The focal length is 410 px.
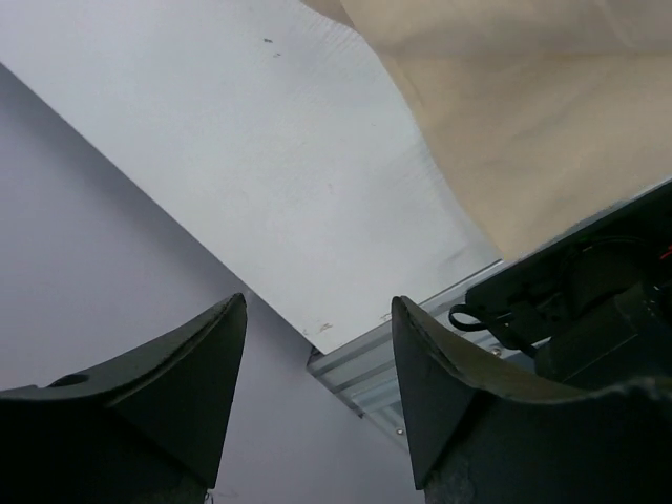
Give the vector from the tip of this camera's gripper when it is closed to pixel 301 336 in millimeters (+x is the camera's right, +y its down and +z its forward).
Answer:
(-30, 71, 306)

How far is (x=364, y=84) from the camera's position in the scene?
27.3cm

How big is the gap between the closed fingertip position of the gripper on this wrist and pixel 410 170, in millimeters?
178

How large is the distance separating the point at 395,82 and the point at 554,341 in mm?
185

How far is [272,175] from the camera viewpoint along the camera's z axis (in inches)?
13.04

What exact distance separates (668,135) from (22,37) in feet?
1.52

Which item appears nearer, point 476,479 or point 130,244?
point 476,479

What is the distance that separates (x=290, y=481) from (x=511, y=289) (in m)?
0.26

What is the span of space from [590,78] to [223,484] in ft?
1.25

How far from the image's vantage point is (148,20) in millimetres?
289

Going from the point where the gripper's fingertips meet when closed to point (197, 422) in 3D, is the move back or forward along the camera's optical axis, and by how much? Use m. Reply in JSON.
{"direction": "back", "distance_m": 0.050}

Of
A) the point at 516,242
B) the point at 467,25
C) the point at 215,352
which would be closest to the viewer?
the point at 215,352

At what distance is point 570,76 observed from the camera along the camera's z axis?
0.24 metres

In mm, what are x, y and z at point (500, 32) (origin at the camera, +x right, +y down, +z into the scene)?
(96, -130, 236)

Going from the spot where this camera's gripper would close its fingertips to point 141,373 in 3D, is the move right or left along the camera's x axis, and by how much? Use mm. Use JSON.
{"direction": "left", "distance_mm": 32}

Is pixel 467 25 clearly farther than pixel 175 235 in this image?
No

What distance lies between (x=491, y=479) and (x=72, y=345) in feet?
1.07

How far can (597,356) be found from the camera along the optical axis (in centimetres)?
19.8

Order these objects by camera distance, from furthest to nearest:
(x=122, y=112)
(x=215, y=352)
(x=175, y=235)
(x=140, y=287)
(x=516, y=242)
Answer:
1. (x=175, y=235)
2. (x=140, y=287)
3. (x=122, y=112)
4. (x=516, y=242)
5. (x=215, y=352)

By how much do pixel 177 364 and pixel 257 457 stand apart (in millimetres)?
315

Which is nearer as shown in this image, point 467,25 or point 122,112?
point 467,25

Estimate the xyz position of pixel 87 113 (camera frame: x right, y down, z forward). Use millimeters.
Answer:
(-209, -121, 347)

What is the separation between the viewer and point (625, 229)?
10.75 inches

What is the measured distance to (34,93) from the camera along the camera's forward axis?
35.9 cm

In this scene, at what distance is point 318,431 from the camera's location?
42.0 centimetres

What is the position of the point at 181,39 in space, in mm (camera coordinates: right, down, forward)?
(-109, -154, 291)

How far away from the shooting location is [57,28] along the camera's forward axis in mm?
311
